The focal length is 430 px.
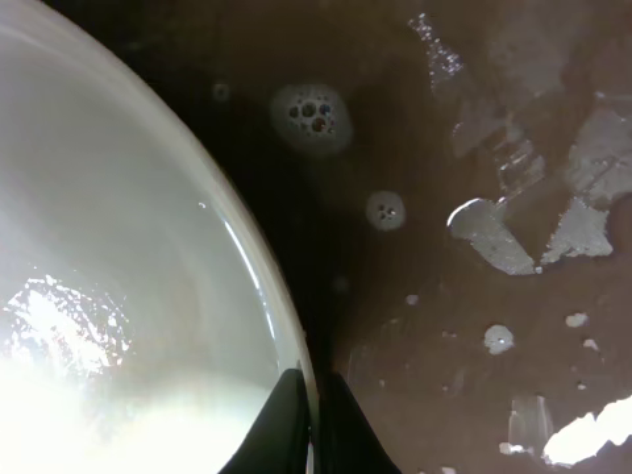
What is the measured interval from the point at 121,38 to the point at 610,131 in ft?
0.327

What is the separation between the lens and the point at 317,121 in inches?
3.45

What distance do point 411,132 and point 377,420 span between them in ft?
0.225

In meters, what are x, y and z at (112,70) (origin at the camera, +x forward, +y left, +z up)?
(0.090, 0.043, 0.035)

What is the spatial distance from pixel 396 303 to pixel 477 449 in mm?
41

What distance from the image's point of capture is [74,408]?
0.118 meters

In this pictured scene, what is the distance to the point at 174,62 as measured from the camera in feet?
0.298

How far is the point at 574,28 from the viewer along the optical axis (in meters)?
0.075

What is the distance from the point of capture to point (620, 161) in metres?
0.078

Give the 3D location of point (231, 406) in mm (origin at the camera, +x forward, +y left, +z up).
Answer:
(107, 21, -43)

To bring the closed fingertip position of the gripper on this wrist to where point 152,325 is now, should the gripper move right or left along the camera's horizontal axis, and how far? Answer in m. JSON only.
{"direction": "left", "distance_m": 0.039}

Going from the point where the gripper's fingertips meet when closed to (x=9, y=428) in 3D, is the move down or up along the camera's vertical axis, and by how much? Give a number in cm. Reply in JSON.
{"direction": "down", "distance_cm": 2.3}

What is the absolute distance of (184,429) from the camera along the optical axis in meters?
0.112

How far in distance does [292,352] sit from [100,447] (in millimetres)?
69

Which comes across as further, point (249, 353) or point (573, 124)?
point (249, 353)

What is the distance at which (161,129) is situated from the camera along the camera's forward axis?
0.296ft

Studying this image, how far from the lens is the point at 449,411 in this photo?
0.099 m

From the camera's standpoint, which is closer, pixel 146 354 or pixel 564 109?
pixel 564 109

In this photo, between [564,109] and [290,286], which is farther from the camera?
[290,286]

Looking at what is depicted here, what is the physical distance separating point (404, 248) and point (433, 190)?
0.044 feet

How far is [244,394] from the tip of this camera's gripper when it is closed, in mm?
20

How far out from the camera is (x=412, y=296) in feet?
0.306

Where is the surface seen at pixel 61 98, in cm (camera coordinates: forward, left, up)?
(9.3, 5.6, 3.1)

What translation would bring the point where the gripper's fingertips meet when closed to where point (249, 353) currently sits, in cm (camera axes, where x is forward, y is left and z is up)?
(0.7, 1.5, 0.7)
